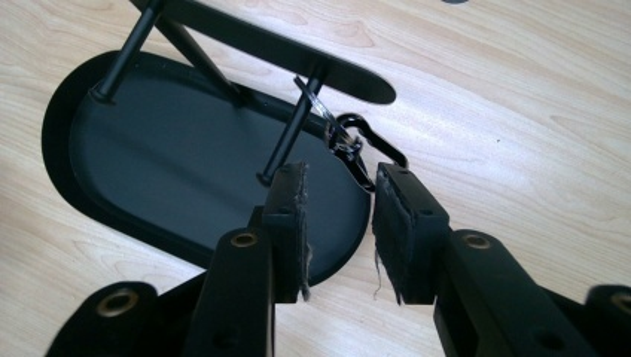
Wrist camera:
What's the z-distance of the spot at pixel <524, 179> from the camera?
Options: 28.6 cm | 58.4 cm
28.6 cm
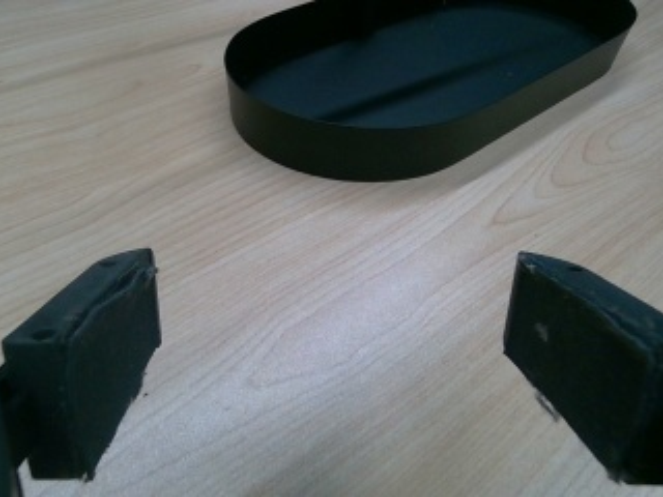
What's the z-distance of the tray at <338, 156> from the camera?
Options: 11.4 cm | 3.3 cm | 6.1 cm | 21.3 cm
21.3 cm
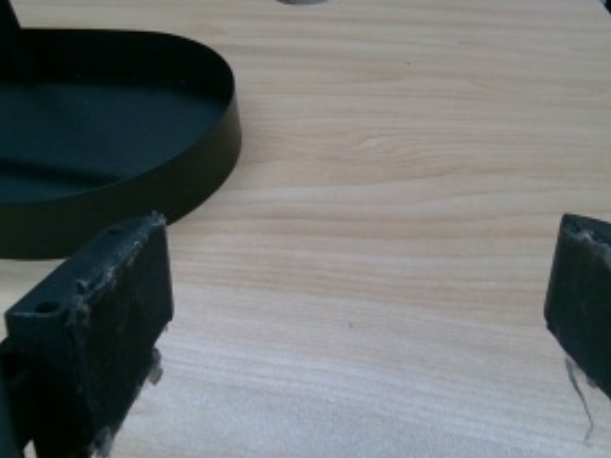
What's the z-distance of the tray at <213, 168> from the camera?
Options: 35.2 cm | 13.2 cm | 21.5 cm
21.5 cm
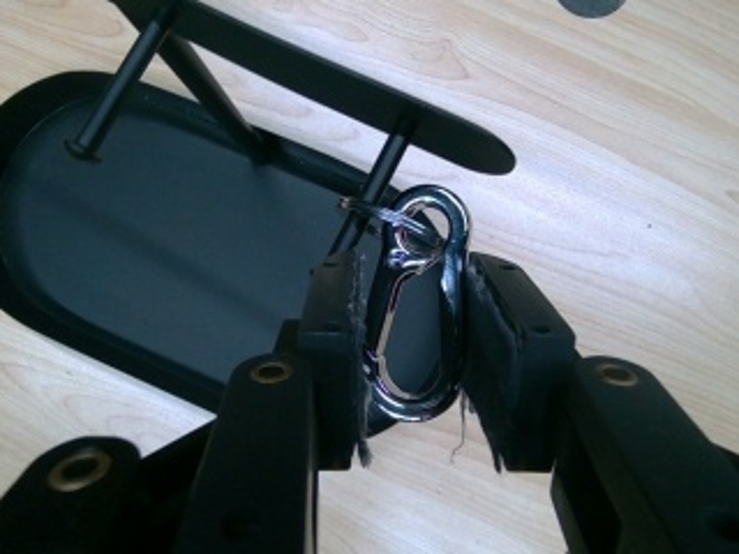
What's the z-distance of the silver carabiner at <416, 305> from the camera?
Options: 29.9 cm | 7.2 cm | 14.7 cm | 3.5 cm
29.9 cm
